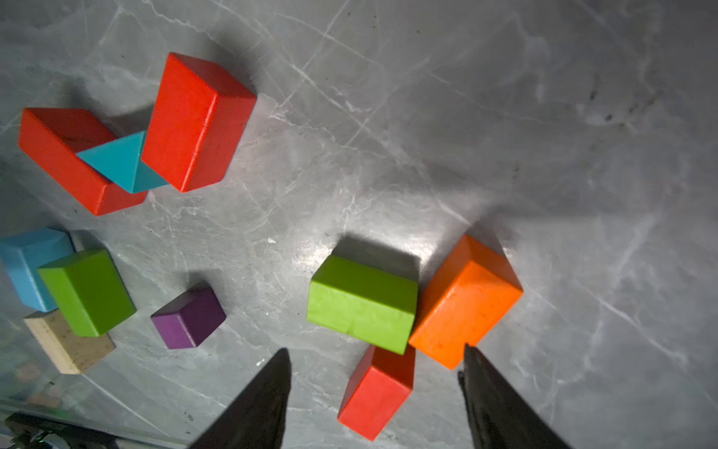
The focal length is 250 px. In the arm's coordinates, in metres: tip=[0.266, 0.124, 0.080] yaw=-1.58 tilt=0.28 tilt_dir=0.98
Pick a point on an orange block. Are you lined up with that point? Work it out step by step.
Orange block: pixel (472, 292)
Where the gripper would land: (390, 278)
Gap right in the picture ≈ 0.042 m
Gap up in the picture ≈ 0.008 m, after correcting for the viewing angle (in raw pixels, the point is below the landing spot)
Picture right, in the arm's axes = (cos(yaw), sin(yaw)) = (cos(-1.58), sin(-1.58)) = (-0.009, -1.000)
Picture up, in the arm's axes = (-sin(yaw), cos(yaw)) = (1.000, -0.009)
Move = gap right × picture right + gap up × picture up = 0.042 × (-0.009, -1.000) + 0.008 × (1.000, -0.009) = (0.008, -0.042) m
New position = tip + move = (0.266, 0.124) + (0.008, -0.042) = (0.274, 0.082) m
Length of the move = √(0.008² + (-0.042)²) = 0.043 m
Lined up (within 0.02 m)? 0.043 ≥ 0.02, so no
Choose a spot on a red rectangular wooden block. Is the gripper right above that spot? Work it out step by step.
Red rectangular wooden block: pixel (205, 103)
Where the gripper would land: (390, 278)
Gap right in the picture ≈ -0.091 m
Gap up in the picture ≈ 0.089 m
Picture right, in the arm's axes = (cos(yaw), sin(yaw)) = (cos(-1.58), sin(-1.58)) = (-0.009, -1.000)
Picture up, in the arm's axes = (-sin(yaw), cos(yaw)) = (1.000, -0.009)
Move = gap right × picture right + gap up × picture up = -0.091 × (-0.009, -1.000) + 0.089 × (1.000, -0.009) = (0.090, 0.090) m
New position = tip + move = (0.266, 0.124) + (0.090, 0.090) = (0.356, 0.214) m
Length of the move = √(0.090² + 0.090²) = 0.127 m
Lined up (within 0.02 m)? 0.127 ≥ 0.02, so no
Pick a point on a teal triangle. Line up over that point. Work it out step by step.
Teal triangle: pixel (113, 158)
Where the gripper would land: (390, 278)
Gap right in the picture ≈ -0.161 m
Gap up in the picture ≈ 0.064 m
Picture right, in the arm's axes = (cos(yaw), sin(yaw)) = (cos(-1.58), sin(-1.58)) = (-0.009, -1.000)
Picture up, in the arm's axes = (-sin(yaw), cos(yaw)) = (1.000, -0.009)
Move = gap right × picture right + gap up × picture up = -0.161 × (-0.009, -1.000) + 0.064 × (1.000, -0.009) = (0.065, 0.160) m
New position = tip + move = (0.266, 0.124) + (0.065, 0.160) = (0.331, 0.284) m
Length of the move = √(0.065² + 0.160²) = 0.173 m
Already lined up (within 0.02 m)? 0.173 ≥ 0.02, so no
